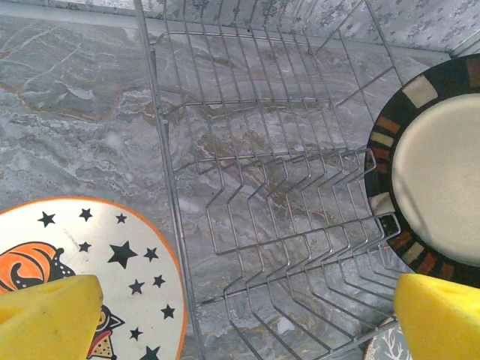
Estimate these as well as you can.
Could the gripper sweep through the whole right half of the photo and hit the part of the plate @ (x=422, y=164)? Yes
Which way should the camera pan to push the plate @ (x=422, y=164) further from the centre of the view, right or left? Left
